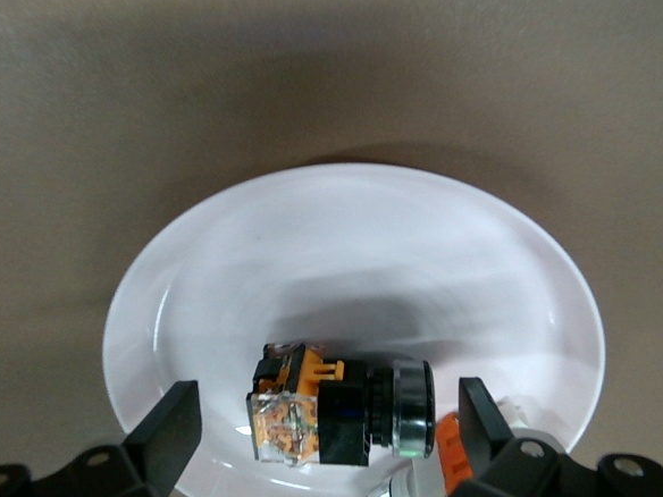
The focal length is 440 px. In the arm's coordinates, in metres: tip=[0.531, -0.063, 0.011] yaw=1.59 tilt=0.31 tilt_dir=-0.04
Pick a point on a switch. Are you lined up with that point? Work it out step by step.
Switch: pixel (322, 406)
Where the gripper would land: (328, 386)
Gap right in the picture: about -0.002 m
Gap up in the picture: about -0.003 m
Picture right, in the arm's axes = (cos(yaw), sin(yaw)) = (cos(1.59), sin(1.59)) = (-0.019, 1.000)
Picture up, in the arm's axes = (-sin(yaw), cos(yaw)) = (-1.000, -0.019)
Move = gap right * picture right + gap up * picture up = -0.002 * (-0.019, 1.000) + (-0.003) * (-1.000, -0.019) = (0.003, -0.002) m
Target = tip + move = (0.531, -0.063) + (0.003, -0.002) = (0.534, -0.065) m
Length of the move = sqrt(0.003^2 + (-0.002)^2) = 0.004 m
Lined up (within 0.02 m)? 0.004 < 0.02, so yes
